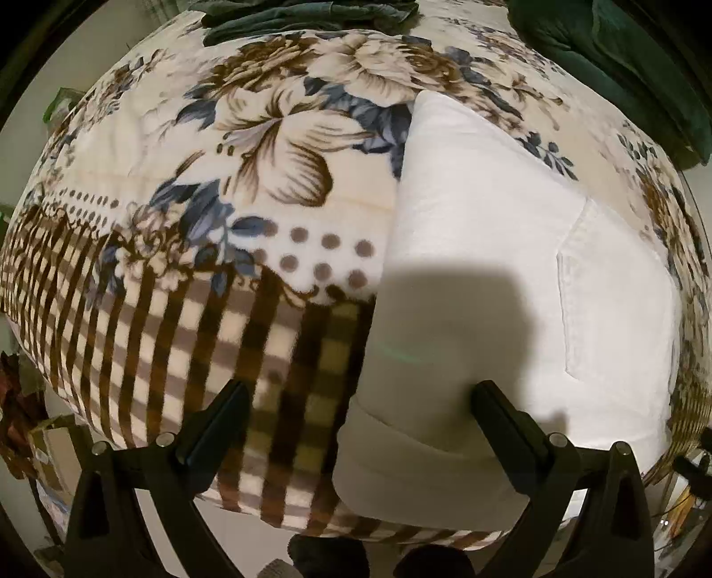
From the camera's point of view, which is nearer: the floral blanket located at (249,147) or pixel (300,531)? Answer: Pixel (300,531).
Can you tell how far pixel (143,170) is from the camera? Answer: ~6.6in.
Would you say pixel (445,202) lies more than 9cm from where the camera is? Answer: Yes.
